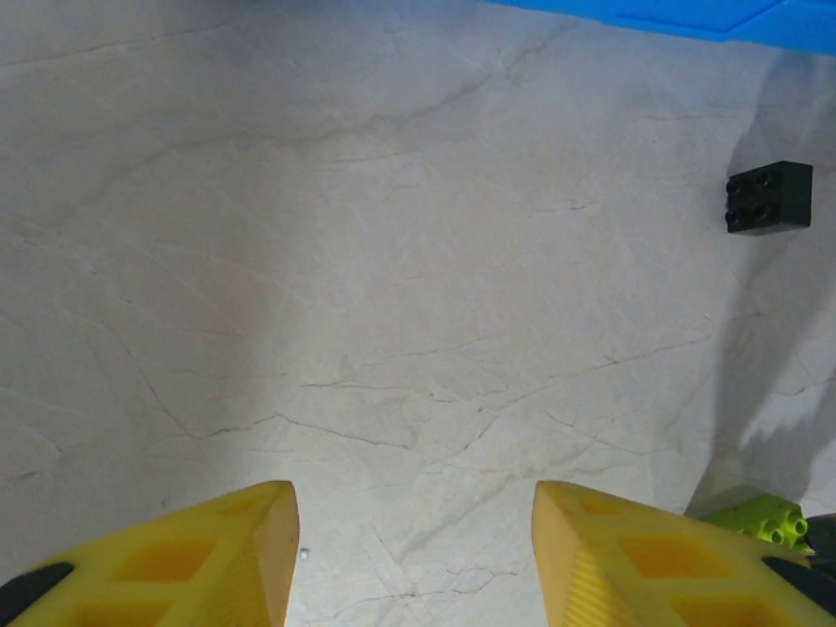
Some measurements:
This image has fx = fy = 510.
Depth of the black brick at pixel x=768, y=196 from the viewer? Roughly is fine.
approx. 10 inches
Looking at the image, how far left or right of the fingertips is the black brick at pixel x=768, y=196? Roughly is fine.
7 inches right
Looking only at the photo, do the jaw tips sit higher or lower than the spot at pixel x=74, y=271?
lower
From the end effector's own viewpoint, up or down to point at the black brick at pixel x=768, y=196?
up
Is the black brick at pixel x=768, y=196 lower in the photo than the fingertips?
no
